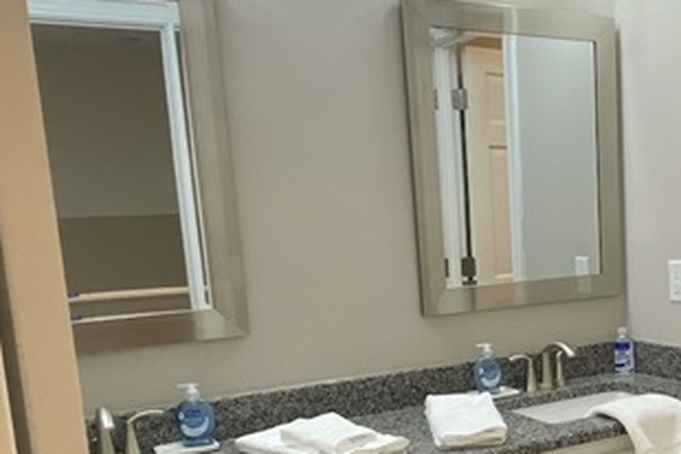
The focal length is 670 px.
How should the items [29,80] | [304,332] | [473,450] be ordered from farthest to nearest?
[304,332] > [473,450] > [29,80]

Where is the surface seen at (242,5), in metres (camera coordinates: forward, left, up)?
(1.73, 0.25, 0.58)

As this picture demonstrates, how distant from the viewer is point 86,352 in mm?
1668

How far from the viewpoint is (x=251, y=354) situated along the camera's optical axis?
1.81 meters

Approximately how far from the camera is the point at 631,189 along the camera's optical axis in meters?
2.15

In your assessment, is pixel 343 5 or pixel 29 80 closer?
pixel 29 80

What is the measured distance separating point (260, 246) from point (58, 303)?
53.7 inches

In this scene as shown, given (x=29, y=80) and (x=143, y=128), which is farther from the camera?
(x=143, y=128)

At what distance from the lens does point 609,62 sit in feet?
6.99

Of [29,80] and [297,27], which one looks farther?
[297,27]

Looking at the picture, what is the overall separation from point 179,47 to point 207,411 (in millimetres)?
903

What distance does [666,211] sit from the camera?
204cm

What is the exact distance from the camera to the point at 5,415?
1.31 feet

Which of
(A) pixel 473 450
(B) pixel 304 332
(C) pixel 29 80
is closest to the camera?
(C) pixel 29 80

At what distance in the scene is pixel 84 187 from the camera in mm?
1656

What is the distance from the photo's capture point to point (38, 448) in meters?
0.43

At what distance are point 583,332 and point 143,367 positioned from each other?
1.35 metres

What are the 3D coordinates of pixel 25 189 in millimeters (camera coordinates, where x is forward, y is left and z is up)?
(413, 184, 24)

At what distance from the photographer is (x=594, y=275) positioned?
2.17 m

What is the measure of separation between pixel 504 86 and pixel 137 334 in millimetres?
1279

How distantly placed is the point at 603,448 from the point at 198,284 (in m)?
1.09

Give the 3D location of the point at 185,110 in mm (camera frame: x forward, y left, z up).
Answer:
(1715, 387, 299)

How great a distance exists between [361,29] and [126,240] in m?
0.84
